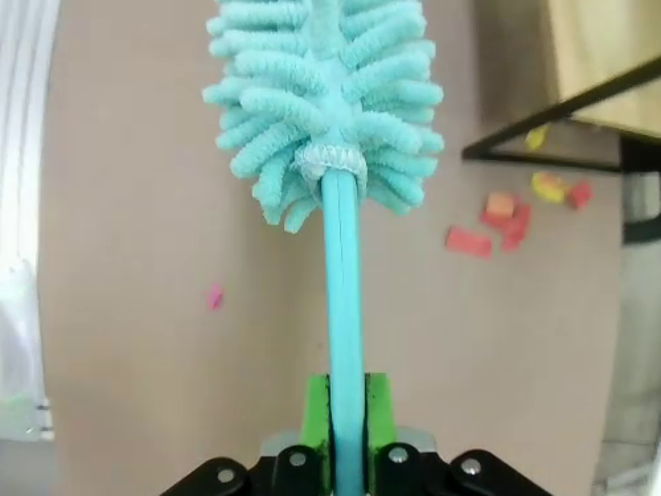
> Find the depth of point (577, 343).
459 mm
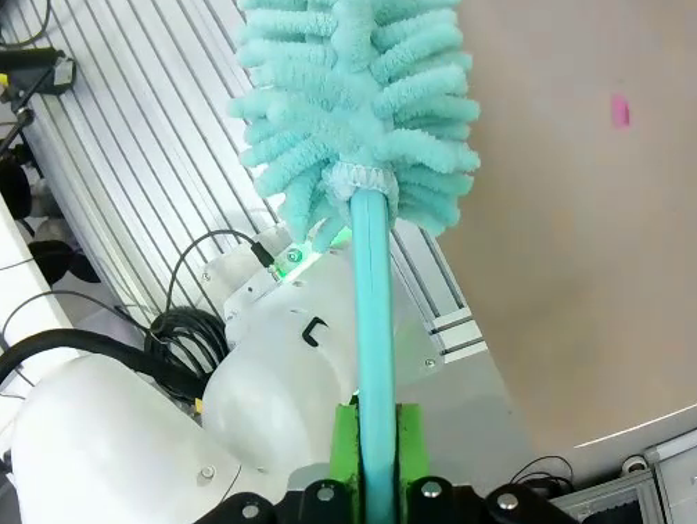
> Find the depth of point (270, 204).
562 mm
